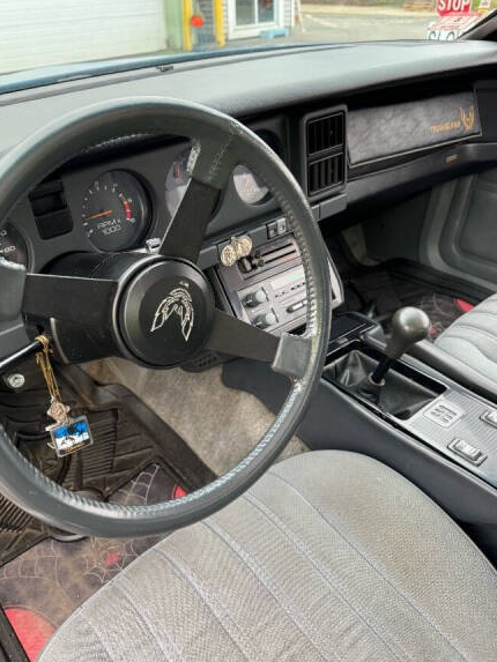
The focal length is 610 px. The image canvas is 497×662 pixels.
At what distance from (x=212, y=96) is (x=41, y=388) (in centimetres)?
98

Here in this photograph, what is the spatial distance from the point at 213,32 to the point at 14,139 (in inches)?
124

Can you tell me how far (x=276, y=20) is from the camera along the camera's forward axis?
11.0 ft

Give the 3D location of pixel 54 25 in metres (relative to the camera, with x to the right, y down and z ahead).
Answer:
(-2.05, -3.23, 6.32)

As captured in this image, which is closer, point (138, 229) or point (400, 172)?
point (138, 229)

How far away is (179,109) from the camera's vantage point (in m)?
0.73

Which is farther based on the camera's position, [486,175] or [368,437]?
[486,175]

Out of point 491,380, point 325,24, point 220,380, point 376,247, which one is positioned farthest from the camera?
point 376,247

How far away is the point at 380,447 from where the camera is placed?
50.8 inches

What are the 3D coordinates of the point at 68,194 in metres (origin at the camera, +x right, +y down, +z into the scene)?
(-0.33, -0.25, 1.09)

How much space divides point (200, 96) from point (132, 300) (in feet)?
2.28

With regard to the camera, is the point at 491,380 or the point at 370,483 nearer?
the point at 370,483

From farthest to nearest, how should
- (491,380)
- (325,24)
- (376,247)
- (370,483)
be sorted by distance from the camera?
(376,247), (325,24), (491,380), (370,483)

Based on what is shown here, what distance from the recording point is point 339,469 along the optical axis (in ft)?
3.92

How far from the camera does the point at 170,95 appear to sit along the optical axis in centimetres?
131

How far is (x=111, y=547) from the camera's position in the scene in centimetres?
162

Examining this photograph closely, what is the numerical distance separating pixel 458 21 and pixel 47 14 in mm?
5492

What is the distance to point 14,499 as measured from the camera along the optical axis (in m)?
0.65

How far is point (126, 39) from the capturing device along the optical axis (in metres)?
5.04

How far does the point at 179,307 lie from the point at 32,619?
1.10 metres

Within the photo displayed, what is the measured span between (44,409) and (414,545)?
3.74 feet

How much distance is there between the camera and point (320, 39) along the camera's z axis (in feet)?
7.32

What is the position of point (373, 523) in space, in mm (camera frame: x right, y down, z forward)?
(220, 339, 1075)
